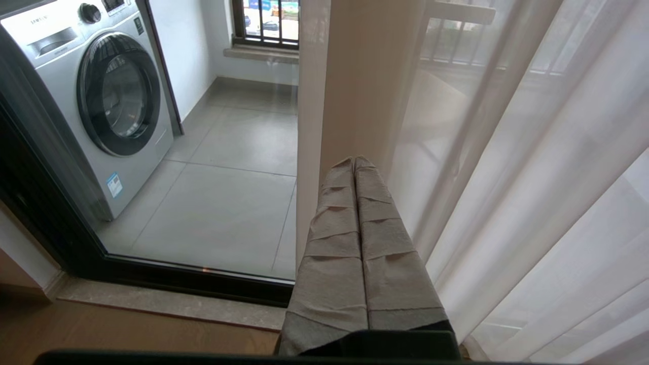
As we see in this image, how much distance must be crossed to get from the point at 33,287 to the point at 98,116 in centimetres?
58.9

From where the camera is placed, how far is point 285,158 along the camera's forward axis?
66.84 inches

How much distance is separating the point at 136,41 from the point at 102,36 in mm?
170

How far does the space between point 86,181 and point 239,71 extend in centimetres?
119.5

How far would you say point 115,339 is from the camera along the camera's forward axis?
1034 mm

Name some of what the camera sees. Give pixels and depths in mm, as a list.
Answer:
- stone threshold (167, 301): 1127 mm

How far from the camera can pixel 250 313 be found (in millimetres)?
1116

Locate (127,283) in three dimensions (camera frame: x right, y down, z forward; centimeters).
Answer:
(-71.3, 33.6, 116.5)

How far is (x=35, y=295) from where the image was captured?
1086mm

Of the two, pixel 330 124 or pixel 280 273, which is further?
pixel 280 273

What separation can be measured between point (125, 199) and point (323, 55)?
133.7 centimetres

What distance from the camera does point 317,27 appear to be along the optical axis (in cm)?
32.8

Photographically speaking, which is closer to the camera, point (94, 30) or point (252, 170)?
point (94, 30)

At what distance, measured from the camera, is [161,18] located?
144.1 cm

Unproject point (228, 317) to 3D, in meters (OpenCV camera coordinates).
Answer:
(-0.332, 0.431, 1.102)

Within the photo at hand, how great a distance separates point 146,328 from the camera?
3.486 ft

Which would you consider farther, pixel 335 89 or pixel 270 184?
pixel 270 184

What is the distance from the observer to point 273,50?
6.548 ft
